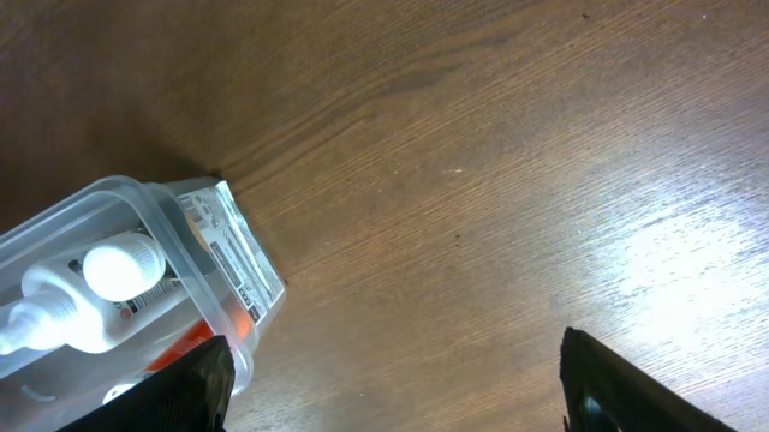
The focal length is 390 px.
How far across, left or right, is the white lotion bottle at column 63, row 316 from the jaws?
left by 0.161 metres
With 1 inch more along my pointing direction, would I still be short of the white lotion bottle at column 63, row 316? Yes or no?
yes
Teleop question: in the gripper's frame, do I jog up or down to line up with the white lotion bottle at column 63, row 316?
down
